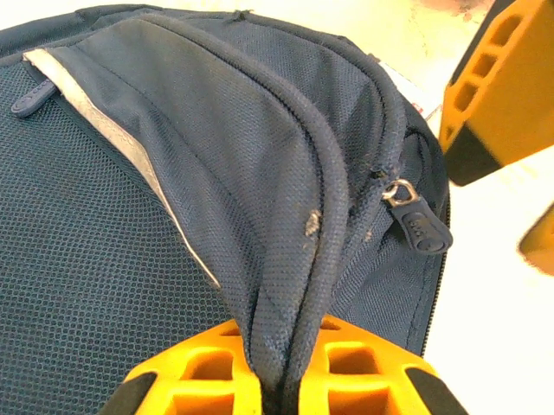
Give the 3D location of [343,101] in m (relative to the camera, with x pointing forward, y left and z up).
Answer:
(0.102, -0.021, 0.031)

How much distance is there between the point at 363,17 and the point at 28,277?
368mm

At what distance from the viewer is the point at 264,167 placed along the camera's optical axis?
0.088 metres

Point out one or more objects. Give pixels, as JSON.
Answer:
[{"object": "coarse mesh panel", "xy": [87, 259]}]

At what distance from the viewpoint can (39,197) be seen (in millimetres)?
144

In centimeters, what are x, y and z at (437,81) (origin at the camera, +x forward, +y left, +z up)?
(32.2, -15.8, 11.9)

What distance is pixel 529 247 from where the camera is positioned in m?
0.089

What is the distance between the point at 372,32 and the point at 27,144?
0.322 meters

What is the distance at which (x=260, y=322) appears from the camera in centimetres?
6.5

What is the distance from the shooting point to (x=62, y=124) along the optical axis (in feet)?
0.536

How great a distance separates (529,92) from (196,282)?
137mm

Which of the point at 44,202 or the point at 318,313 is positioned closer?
the point at 318,313

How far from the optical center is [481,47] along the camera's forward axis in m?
0.125

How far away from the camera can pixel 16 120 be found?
0.536 feet

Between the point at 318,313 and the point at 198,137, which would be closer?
the point at 318,313

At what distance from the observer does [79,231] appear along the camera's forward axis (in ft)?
0.452

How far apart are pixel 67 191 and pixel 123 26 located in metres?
0.082

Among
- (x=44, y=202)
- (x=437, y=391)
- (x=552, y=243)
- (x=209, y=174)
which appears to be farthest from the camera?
(x=44, y=202)
